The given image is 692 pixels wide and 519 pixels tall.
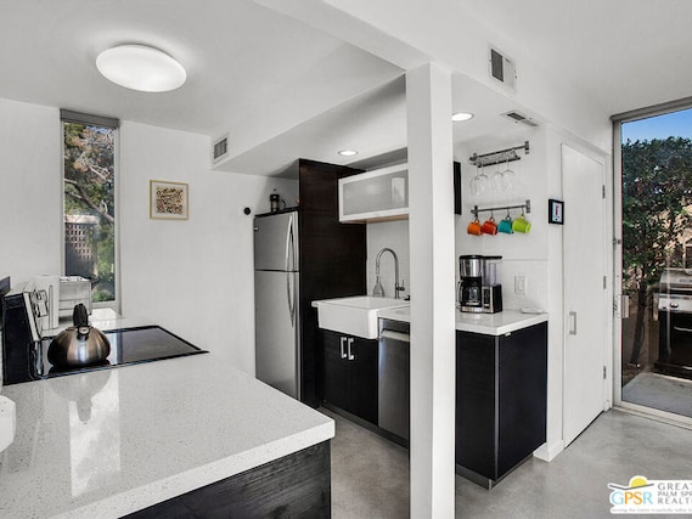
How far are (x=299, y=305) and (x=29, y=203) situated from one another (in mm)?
2115

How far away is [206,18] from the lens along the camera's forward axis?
1809mm

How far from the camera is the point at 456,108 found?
2167 millimetres

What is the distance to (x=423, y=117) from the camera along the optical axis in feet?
5.52

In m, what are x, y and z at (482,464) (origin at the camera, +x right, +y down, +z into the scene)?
(0.74, 1.13, 2.15)

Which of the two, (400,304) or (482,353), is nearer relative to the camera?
(482,353)

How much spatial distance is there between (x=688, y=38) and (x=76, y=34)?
320 cm

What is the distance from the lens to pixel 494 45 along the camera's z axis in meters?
2.01

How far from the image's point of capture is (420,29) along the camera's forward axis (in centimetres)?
156

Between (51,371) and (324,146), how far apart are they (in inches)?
86.3

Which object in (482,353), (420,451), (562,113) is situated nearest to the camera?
(420,451)

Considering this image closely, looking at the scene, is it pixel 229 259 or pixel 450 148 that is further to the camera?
pixel 229 259

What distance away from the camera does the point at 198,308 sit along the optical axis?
3.46m

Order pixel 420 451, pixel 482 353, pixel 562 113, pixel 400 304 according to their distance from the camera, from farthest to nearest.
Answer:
1. pixel 400 304
2. pixel 562 113
3. pixel 482 353
4. pixel 420 451

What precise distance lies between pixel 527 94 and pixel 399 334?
1.59 metres

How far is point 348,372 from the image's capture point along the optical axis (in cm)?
291

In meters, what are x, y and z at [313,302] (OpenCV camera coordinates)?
(-0.28, 0.36, 3.24)

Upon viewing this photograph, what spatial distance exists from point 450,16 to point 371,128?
3.02 feet

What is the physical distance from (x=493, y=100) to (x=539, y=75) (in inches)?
21.5

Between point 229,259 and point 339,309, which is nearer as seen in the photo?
point 339,309

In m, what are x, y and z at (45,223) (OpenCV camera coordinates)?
(-2.22, -0.27, 2.76)

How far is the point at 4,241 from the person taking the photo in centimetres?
260

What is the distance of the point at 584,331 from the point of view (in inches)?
115
